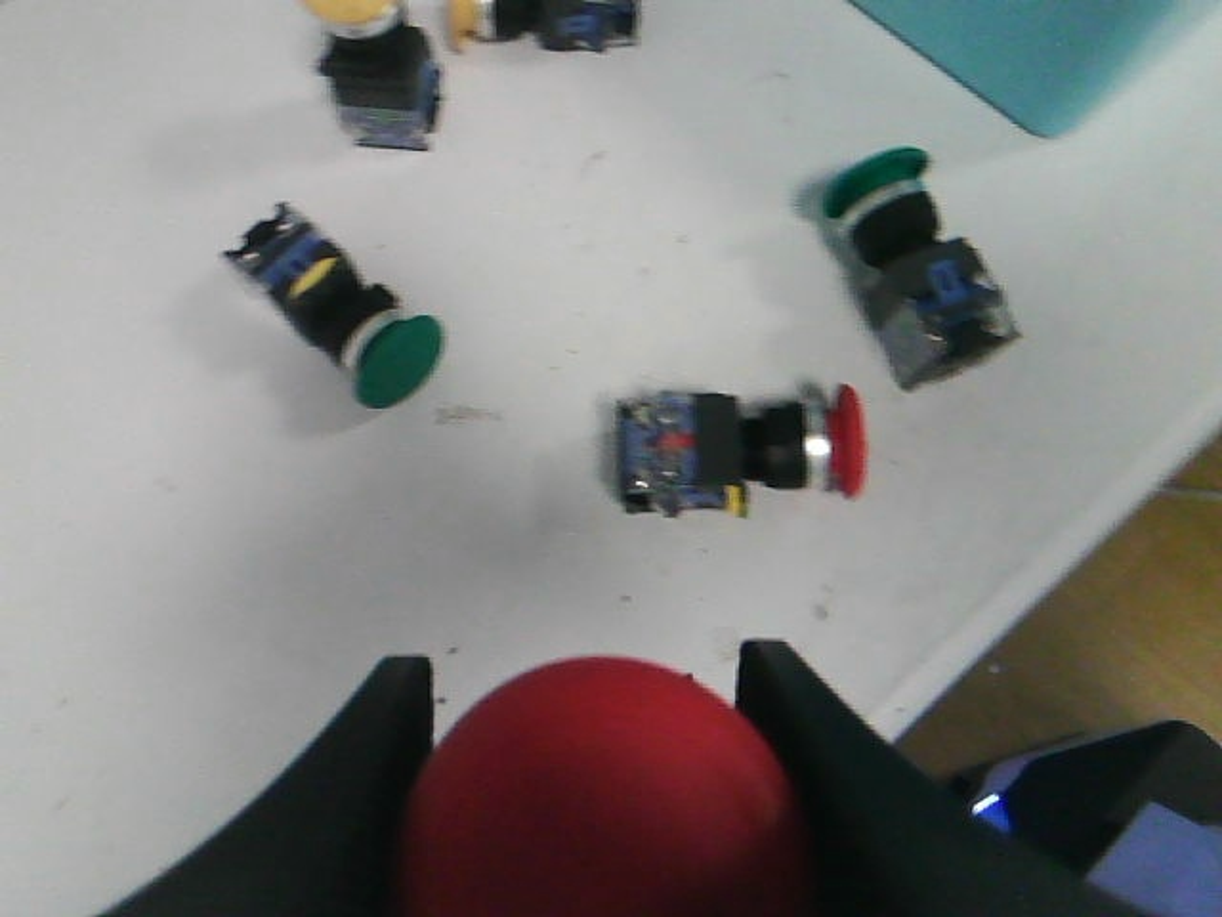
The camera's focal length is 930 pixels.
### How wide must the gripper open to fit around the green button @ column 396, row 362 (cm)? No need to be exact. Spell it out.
Four centimetres

